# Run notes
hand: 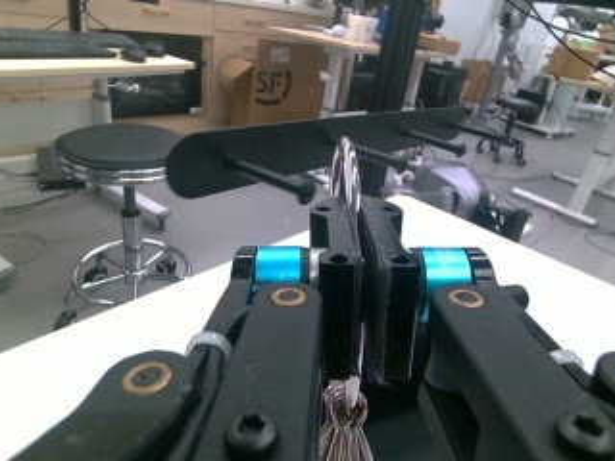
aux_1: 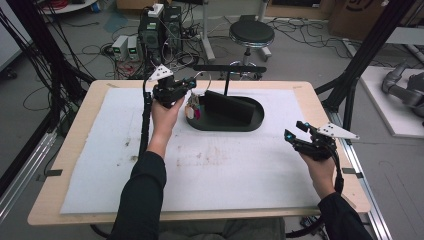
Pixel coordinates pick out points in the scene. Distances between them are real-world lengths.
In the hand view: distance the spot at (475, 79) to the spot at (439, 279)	4.48 meters.
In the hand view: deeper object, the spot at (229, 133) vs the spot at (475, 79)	The spot at (475, 79).
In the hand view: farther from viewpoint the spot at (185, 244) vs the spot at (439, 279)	The spot at (185, 244).
